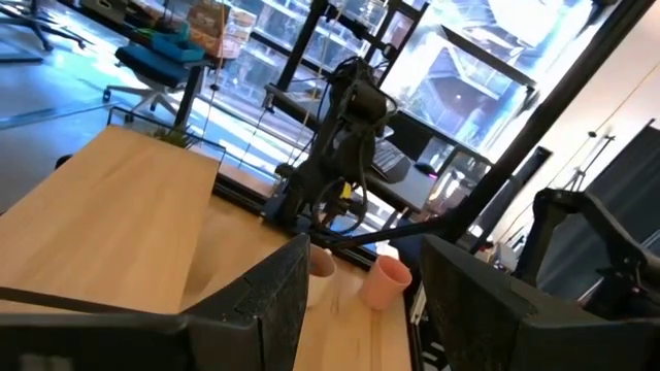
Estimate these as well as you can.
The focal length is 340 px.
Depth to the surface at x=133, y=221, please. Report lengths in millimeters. 433 millimeters
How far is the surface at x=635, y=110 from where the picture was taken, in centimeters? 253.3 centimeters
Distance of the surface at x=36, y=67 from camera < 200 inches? yes
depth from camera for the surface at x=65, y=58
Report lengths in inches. 116.4 inches
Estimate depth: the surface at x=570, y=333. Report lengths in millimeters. 47 millimeters
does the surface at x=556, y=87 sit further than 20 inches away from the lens yes
